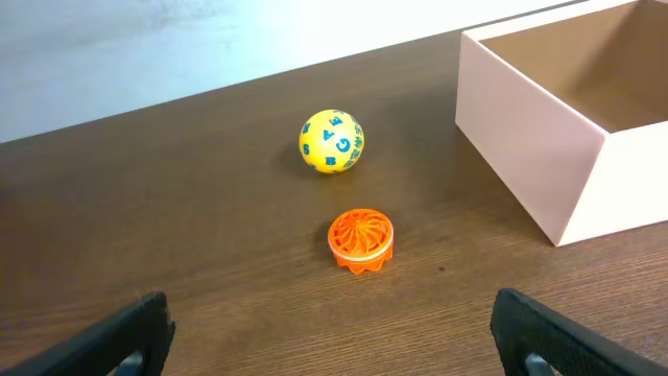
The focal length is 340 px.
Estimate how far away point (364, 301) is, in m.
0.25
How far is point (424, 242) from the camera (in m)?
0.28
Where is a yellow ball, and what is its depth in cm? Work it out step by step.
Position in the image: (331, 141)
Opposite edges: (299, 141), (364, 141)
Apparent span = 364 - 299 = 65 px
Physical span ≈ 6.5 cm
Distance = focal length * physical span / apparent span = 340 * 6.5 / 65 = 34.0 cm
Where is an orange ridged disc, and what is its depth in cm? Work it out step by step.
Position in the image: (362, 239)
Opposite edges: (328, 241), (392, 241)
Apparent span = 392 - 328 = 64 px
Physical span ≈ 5.0 cm
Distance = focal length * physical span / apparent span = 340 * 5.0 / 64 = 26.6 cm
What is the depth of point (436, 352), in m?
0.22
